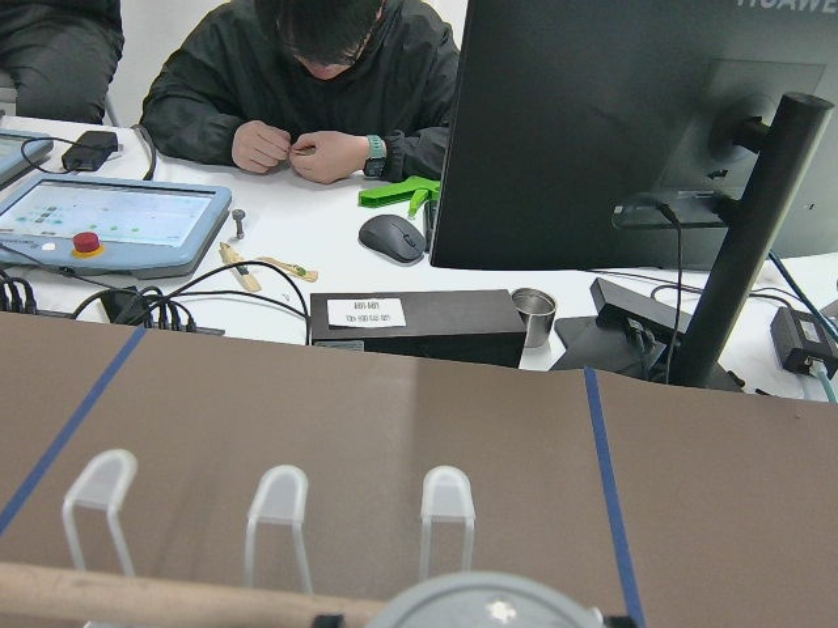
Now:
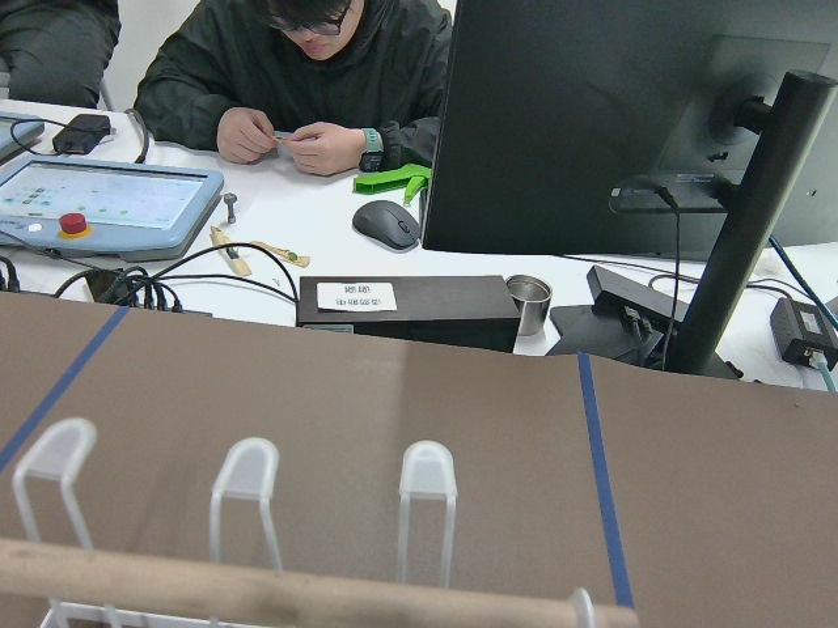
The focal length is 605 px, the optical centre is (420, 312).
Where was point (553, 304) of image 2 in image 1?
[557, 316]
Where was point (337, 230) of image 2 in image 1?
[343, 244]
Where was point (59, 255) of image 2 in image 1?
[73, 274]
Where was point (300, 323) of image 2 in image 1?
[311, 340]
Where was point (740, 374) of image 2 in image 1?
[742, 384]
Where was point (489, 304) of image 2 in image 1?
[495, 318]
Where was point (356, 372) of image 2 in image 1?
[369, 389]
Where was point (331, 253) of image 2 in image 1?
[339, 266]
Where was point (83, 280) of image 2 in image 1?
[98, 300]
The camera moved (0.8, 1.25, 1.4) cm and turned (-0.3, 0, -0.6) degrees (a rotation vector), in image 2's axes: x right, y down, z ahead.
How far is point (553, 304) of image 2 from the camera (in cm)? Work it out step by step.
In image 1: (557, 316)
Lens distortion: small
Corrected for the turn = (557, 316) rotated by (0.3, 0, 0.6) degrees = (557, 314)
Parallax in y = 314 − 304 = 10 px
Pixels from centre = 314 − 312 = 2 px
Depth = (focal length × move down − pixels from centre × move ahead) / parallax = (605 × 1.25 − 2 × 1.4) / 10 = (756.25 − 2.8) / 10 = 753.45 / 10 = 75.3 cm
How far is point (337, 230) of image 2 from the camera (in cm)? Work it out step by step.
In image 1: (343, 244)
Lens distortion: small
Corrected for the turn = (343, 244) rotated by (0.3, 0, 0.6) degrees = (344, 240)
Parallax in y = 240 − 230 = 10 px
Pixels from centre = 240 − 312 = -72 px
Depth = (focal length × move down − pixels from centre × move ahead) / parallax = (605 × 1.25 − (-72) × 1.4) / 10 = (756.25 − (-100.8)) / 10 = 857.05 / 10 = 85.7 cm
